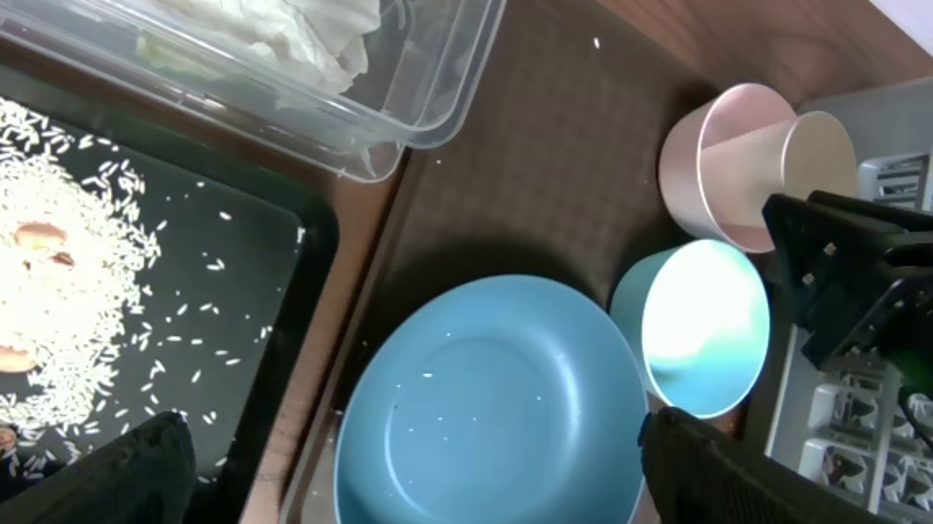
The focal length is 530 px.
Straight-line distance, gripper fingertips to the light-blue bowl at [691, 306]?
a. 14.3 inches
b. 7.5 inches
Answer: a. 14.3 inches
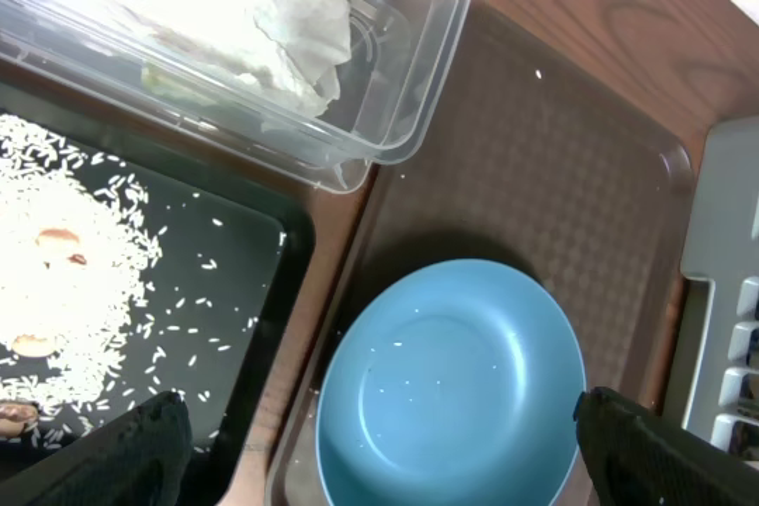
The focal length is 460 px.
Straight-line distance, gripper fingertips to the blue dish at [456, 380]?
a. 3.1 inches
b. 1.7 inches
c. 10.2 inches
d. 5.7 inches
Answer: c. 10.2 inches
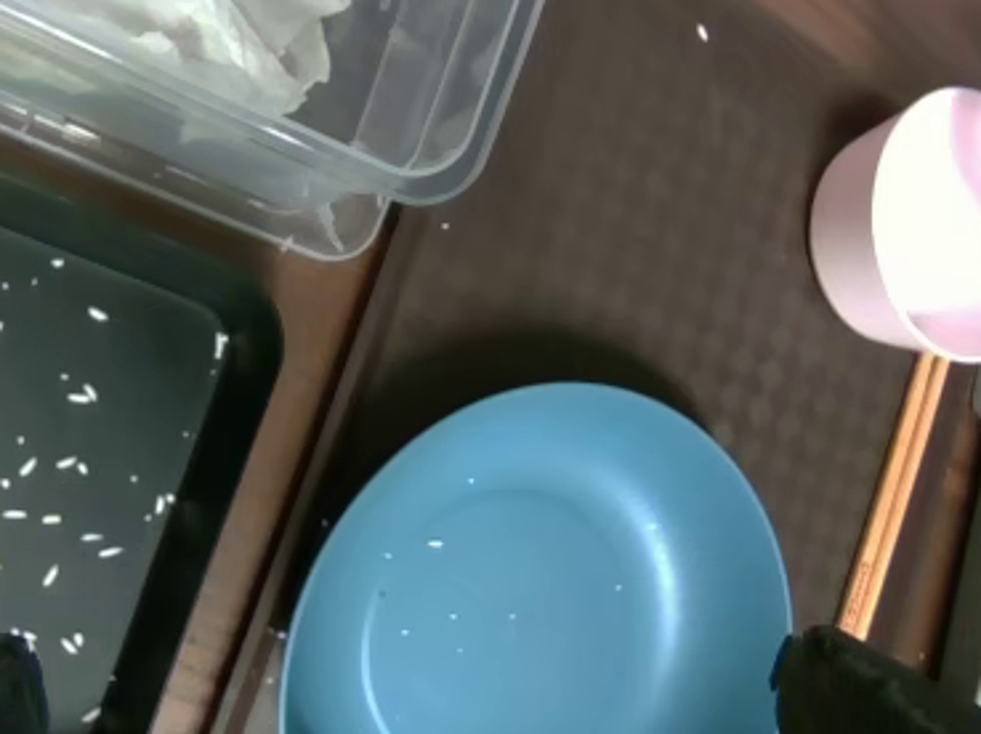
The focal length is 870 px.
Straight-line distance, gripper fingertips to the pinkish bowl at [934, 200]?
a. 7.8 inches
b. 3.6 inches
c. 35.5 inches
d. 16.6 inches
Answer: d. 16.6 inches
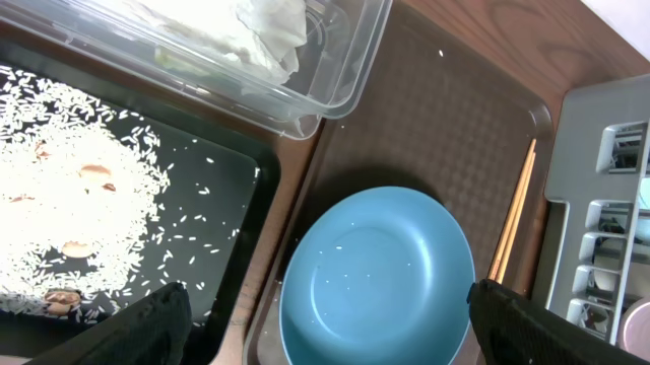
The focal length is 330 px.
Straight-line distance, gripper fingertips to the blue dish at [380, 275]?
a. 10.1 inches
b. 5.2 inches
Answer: a. 10.1 inches
